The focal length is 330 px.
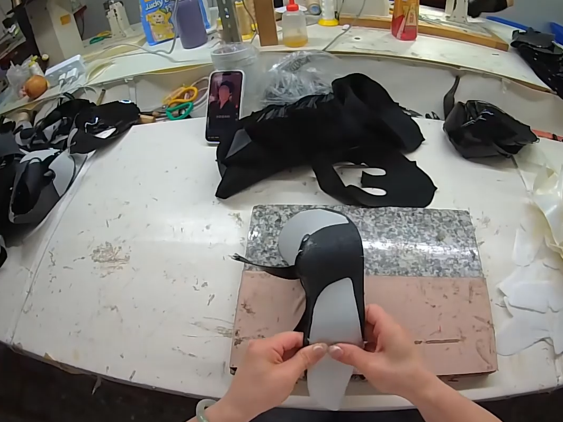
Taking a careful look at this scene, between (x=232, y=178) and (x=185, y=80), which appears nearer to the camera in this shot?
(x=232, y=178)

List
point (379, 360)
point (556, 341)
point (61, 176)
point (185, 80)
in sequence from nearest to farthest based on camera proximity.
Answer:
1. point (379, 360)
2. point (556, 341)
3. point (61, 176)
4. point (185, 80)

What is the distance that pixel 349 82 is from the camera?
63.7cm

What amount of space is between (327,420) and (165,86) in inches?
34.73

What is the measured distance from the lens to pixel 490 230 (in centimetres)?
51.2

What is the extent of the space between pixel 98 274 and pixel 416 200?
59.8 centimetres

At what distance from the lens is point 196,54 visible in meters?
0.836

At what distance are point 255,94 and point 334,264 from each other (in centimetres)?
51.5

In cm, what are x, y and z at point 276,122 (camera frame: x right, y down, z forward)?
(-0.9, -15.6, 56.2)

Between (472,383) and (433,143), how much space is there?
1.593ft

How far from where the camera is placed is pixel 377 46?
741mm

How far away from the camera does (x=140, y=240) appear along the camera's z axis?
1.866ft

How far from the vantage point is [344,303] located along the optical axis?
0.336 metres

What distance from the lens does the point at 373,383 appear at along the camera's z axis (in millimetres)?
287

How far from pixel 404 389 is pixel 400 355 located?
0.039 meters

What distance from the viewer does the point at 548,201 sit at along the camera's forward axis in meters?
0.490

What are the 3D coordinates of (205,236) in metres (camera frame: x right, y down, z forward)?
(-0.131, 0.042, 0.557)

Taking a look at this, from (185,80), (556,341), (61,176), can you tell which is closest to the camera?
(556,341)

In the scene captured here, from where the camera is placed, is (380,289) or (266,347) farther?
(380,289)

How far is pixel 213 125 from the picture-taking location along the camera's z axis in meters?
0.688

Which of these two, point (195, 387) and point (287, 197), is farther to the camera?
point (287, 197)

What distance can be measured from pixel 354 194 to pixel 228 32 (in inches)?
18.75

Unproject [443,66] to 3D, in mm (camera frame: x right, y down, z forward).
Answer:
(406, -377, 701)
